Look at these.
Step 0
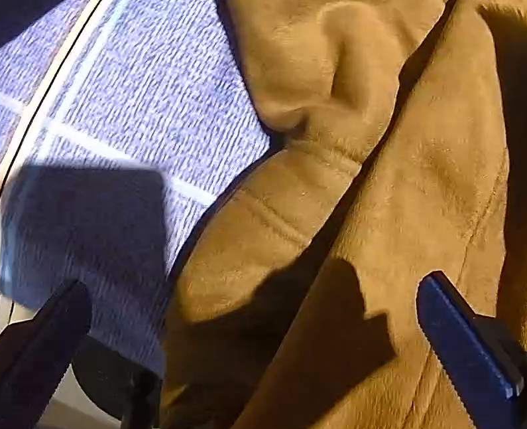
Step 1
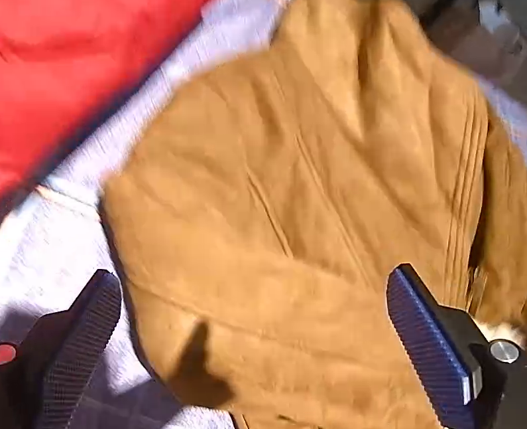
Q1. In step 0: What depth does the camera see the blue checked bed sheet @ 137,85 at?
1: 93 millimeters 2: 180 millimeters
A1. 2

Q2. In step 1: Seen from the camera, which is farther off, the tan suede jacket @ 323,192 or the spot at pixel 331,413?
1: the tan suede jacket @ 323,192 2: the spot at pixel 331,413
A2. 1

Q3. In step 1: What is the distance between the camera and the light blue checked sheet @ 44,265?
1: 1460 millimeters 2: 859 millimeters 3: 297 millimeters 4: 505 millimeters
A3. 3

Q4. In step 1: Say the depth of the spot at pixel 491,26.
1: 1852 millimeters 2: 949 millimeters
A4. 2

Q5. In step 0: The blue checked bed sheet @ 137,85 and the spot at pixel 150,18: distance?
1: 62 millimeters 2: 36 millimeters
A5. 2

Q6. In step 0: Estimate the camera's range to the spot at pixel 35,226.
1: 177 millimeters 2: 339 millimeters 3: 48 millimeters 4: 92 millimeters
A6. 1

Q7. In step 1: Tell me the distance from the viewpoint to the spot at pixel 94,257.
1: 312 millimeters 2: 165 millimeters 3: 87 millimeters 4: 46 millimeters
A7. 1

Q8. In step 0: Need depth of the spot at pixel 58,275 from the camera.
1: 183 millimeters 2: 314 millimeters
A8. 1

